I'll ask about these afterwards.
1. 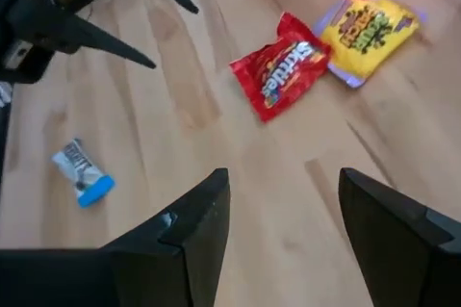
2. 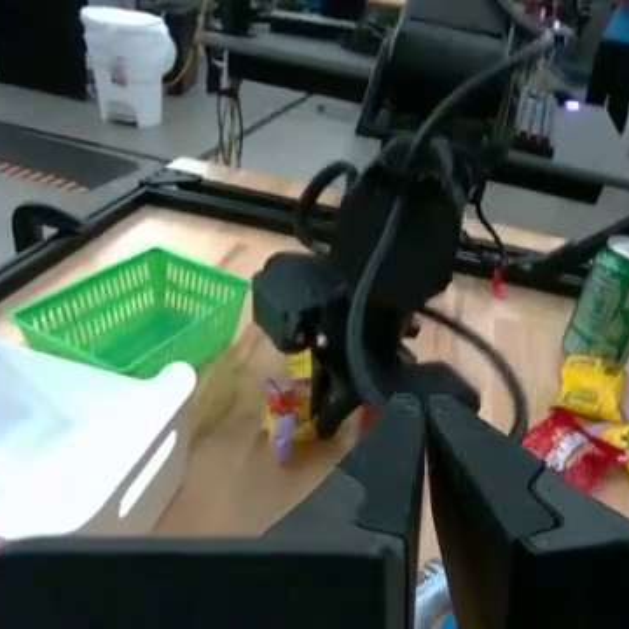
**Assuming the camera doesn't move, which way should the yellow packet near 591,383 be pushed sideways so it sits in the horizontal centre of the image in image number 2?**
left

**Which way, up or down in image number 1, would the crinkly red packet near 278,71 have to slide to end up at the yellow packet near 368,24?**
up

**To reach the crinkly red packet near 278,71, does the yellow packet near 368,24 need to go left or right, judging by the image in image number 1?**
left

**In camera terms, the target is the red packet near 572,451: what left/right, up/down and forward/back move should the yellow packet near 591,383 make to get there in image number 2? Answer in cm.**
4.2 to the left, 4.4 down, 7.1 back

